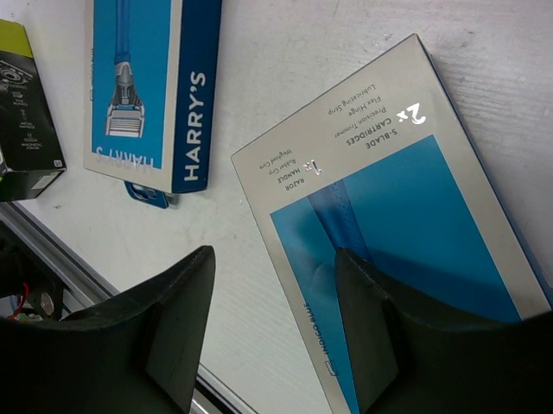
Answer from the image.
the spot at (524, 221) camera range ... 0.150m.
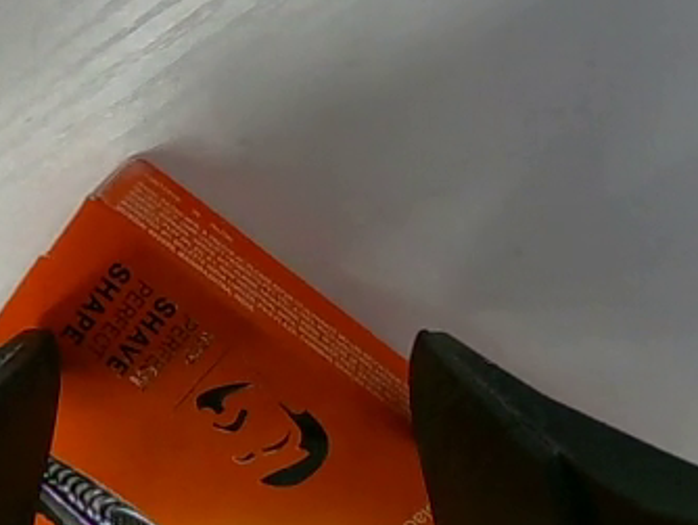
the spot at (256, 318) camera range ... 0.144m.
